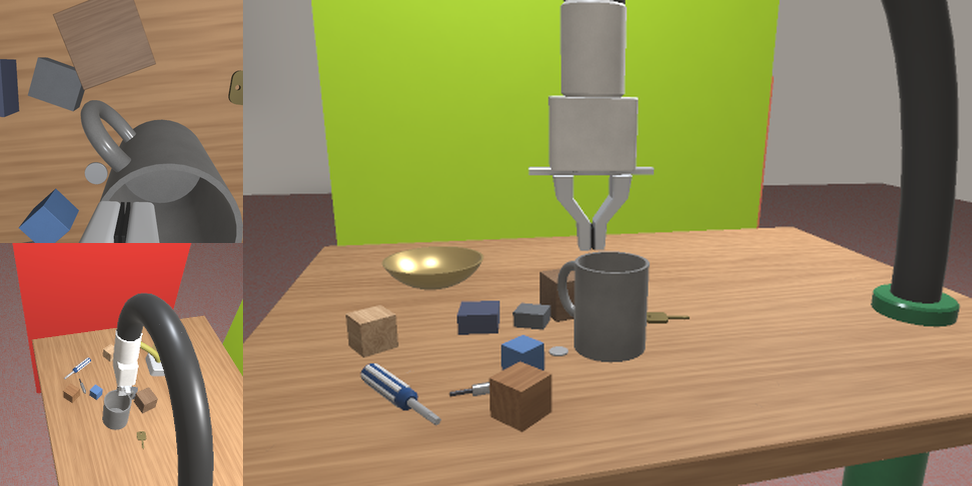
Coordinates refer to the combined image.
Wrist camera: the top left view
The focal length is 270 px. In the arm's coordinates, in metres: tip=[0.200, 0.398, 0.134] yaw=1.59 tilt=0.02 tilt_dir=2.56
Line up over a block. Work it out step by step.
Block: at (56, 84)
Going straight down, the gripper lands at: (136, 149)
Gap right in the picture ≈ -0.055 m
Gap up in the picture ≈ 0.051 m
Picture right, in the arm's axes = (cos(yaw), sin(yaw)) = (cos(1.59), sin(1.59)) = (-0.019, 1.000)
Picture up, in the arm's axes = (-sin(yaw), cos(yaw)) = (-1.000, -0.019)
Move = gap right × picture right + gap up × picture up = -0.055 × (-0.019, 1.000) + 0.051 × (-1.000, -0.019) = (-0.050, -0.056) m
Target = tip + move = (0.200, 0.398) + (-0.050, -0.056) = (0.150, 0.342) m
Length of the move = √((-0.050)² + (-0.056)²) = 0.075 m
Already lined up (within 0.02 m)? 0.075 ≥ 0.02, so no
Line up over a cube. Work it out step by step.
Cube: at (50, 219)
Going straight down, the gripper lands at: (136, 149)
Gap right in the picture ≈ -0.061 m
Gap up in the picture ≈ -0.045 m
Picture right, in the arm's axes = (cos(yaw), sin(yaw)) = (cos(1.59), sin(1.59)) = (-0.019, 1.000)
Picture up, in the arm's axes = (-sin(yaw), cos(yaw)) = (-1.000, -0.019)
Move = gap right × picture right + gap up × picture up = -0.061 × (-0.019, 1.000) + (-0.045) × (-1.000, -0.019) = (0.046, -0.060) m
Target = tip + move = (0.200, 0.398) + (0.046, -0.060) = (0.246, 0.338) m
Length of the move = √(0.046² + (-0.060)²) = 0.076 m
Already lined up (within 0.02 m)? 0.076 ≥ 0.02, so no
